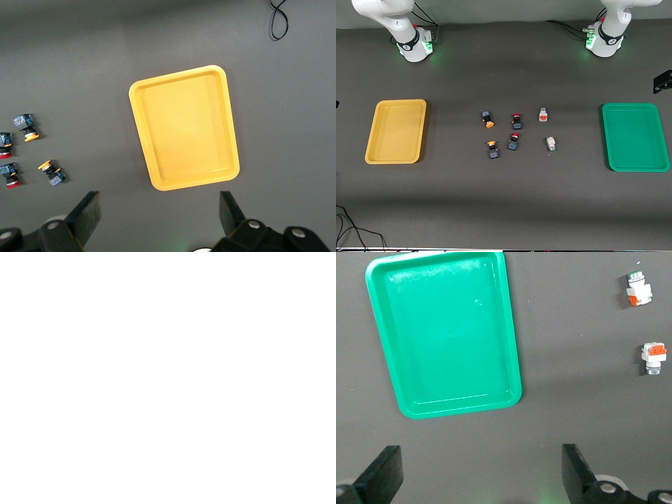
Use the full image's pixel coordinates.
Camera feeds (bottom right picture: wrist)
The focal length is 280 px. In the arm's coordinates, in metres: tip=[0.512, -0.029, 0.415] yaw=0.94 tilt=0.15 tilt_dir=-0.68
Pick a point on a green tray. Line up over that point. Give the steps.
Green tray: pixel (445, 331)
Spot straight below the gripper: (496, 342)
Error right in the image: about -0.104 m
Error up in the image: about 0.024 m
Image right, in the arm's axes = (cos(yaw), sin(yaw)) = (cos(0.94), sin(0.94)) = (0.590, 0.808)
Image up, in the arm's axes = (-sin(yaw), cos(yaw)) = (-0.808, 0.590)
Move = error right * image right + error up * image up = -0.104 * (0.590, 0.808) + 0.024 * (-0.808, 0.590) = (-0.081, -0.070) m
Target = tip + move = (0.512, -0.029) + (-0.081, -0.070) = (0.431, -0.099) m
Length of the move = sqrt((-0.081)^2 + (-0.070)^2) = 0.107 m
Lined up before the move (within 0.02 m)? 0.107 >= 0.02, so no
